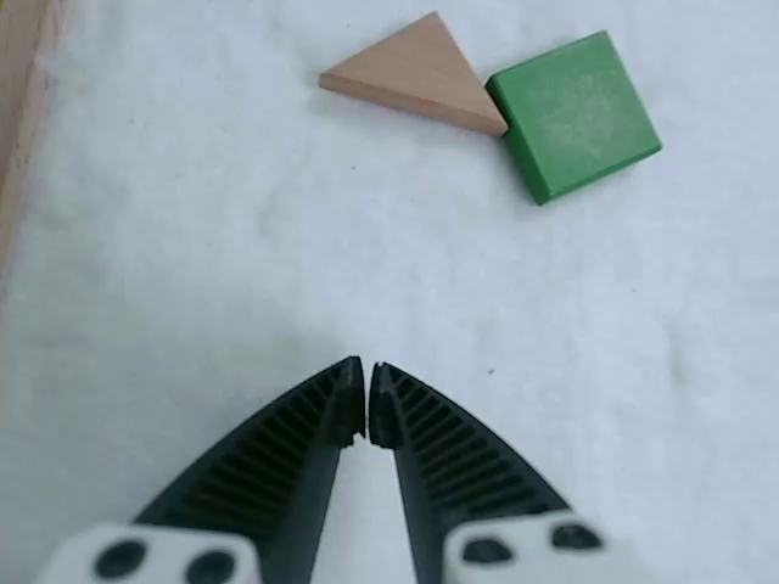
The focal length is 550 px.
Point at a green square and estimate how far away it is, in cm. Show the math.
Pixel: (569, 102)
Edges: (508, 144), (633, 86)
Span in pixels = √((633 - 508)² + (144 - 86)²) = 138 px
Actual span ≈ 3.5 cm
Depth = focal length · actual span / span in pixels = 550 · 3.5 / 138 = 13.9 cm
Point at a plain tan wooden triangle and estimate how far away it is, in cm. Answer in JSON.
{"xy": [415, 72], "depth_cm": 13.5}
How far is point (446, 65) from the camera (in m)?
0.137
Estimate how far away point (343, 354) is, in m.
0.135
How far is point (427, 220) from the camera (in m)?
0.140
